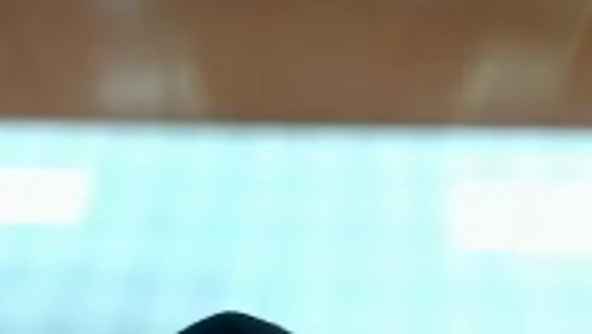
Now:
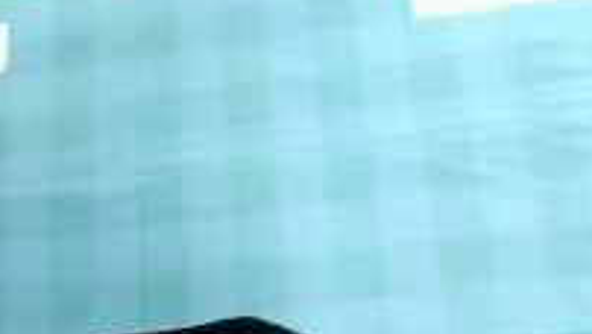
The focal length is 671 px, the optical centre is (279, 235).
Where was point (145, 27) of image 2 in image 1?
[302, 151]
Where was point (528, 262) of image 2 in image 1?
out of view
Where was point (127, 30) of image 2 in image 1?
[289, 151]
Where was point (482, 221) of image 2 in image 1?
[539, 328]
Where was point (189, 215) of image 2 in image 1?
[313, 283]
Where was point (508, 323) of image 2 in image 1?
out of view
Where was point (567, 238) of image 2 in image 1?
out of view
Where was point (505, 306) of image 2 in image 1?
out of view
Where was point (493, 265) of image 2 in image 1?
out of view
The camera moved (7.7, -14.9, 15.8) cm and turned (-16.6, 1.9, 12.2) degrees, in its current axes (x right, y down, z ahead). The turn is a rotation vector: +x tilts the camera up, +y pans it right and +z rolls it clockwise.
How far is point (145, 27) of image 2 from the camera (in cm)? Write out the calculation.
Match in image 1: (302, 151)
Lens distortion: small
Corrected for the turn = (302, 151) rotated by (16.6, -1.9, -12.2) degrees = (239, -59)
Shift in x = 239 - 145 = 94 px
Pixels from centre = 239 - 279 = -40 px
Depth = (focal length × move right - pixels from centre × move ahead) / shift = (671 × 7.7 - (-40) × 15.8) / 94 = (5166.7 - (-632)) / 94 = 5798.7 / 94 = 61.7 cm
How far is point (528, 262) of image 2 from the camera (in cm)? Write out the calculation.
Match in image 1: out of view, so can't triangulate
Depth by eye ≈ 51.5 cm
